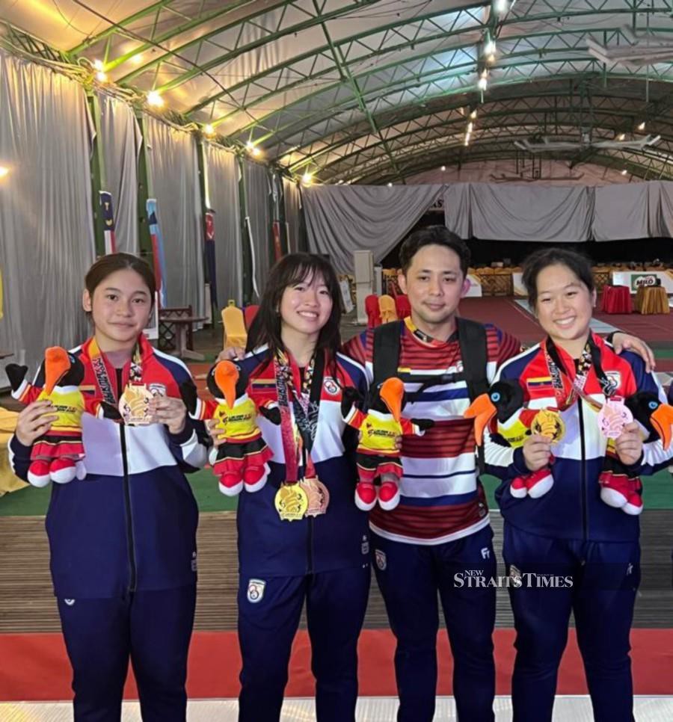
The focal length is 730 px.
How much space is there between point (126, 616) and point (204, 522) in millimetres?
2536

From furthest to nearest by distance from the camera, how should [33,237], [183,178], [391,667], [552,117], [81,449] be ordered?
[552,117]
[183,178]
[33,237]
[391,667]
[81,449]

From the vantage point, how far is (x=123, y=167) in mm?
11164

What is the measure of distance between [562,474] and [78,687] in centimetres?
130

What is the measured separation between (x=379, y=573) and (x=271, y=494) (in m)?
0.41

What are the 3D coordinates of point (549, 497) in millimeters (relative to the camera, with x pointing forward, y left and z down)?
(1837, -540, 345)

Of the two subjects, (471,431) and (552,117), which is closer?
(471,431)

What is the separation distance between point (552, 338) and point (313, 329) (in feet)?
2.03

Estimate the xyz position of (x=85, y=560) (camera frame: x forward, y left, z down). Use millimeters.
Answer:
(1723, 595, 474)

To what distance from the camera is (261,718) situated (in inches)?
72.6

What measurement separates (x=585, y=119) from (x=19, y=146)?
67.1 feet

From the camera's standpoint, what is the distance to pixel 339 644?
183 cm

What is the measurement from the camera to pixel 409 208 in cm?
2250

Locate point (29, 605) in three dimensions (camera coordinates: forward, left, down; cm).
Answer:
(323, 136, 109)

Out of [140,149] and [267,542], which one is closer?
[267,542]

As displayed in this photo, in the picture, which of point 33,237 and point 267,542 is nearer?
point 267,542

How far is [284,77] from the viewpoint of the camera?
14344 millimetres

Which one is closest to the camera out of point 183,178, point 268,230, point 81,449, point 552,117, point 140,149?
point 81,449

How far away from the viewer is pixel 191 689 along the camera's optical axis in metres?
2.53

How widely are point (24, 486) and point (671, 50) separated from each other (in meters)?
12.0

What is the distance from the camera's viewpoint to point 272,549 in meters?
1.77

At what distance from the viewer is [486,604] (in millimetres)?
1889

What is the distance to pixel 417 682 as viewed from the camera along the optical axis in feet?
6.36
